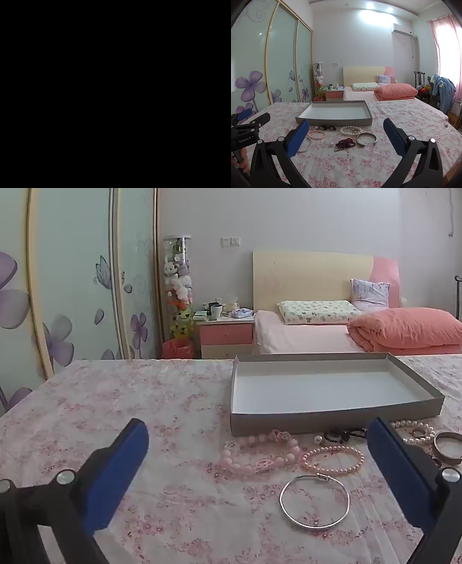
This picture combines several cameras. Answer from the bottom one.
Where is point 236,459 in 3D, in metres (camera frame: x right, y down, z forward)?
(0.005, 0.097, 0.296)

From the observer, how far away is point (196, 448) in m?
0.32

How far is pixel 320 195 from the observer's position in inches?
75.33

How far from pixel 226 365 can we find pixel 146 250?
6.089ft

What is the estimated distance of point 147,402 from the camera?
0.42 m

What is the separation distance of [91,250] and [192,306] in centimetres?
128.4

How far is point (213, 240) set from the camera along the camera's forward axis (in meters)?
2.14

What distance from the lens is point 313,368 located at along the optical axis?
497mm

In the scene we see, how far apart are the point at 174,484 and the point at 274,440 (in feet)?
0.43

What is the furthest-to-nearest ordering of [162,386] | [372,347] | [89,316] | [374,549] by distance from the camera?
[372,347] > [89,316] > [162,386] > [374,549]

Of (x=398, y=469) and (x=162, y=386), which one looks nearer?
(x=398, y=469)

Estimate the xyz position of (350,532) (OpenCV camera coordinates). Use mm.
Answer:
(101, 143, 187)

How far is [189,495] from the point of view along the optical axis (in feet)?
0.81

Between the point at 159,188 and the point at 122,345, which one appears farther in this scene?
the point at 159,188

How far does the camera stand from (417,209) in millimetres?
1849

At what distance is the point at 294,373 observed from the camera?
491 mm

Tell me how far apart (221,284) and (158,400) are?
206.0 centimetres

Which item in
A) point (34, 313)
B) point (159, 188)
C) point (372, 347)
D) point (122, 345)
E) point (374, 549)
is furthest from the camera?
point (159, 188)

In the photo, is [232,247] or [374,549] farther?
[232,247]

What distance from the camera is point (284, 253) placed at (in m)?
2.11

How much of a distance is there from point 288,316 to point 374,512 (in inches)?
72.46

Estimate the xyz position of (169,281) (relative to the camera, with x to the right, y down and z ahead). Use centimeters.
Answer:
(-53.9, -78.4, 210.5)

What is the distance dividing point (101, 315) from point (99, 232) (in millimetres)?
478
